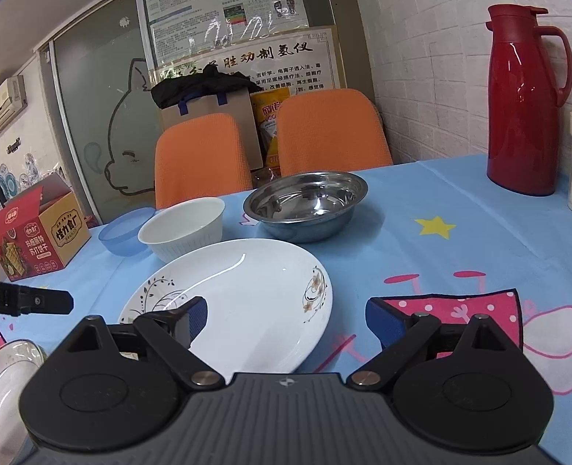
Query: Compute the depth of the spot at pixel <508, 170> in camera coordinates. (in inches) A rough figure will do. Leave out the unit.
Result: 12
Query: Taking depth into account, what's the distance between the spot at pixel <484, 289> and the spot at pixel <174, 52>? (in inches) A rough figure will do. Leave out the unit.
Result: 59
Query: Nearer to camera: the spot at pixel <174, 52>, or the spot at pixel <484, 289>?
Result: spot at pixel <484, 289>
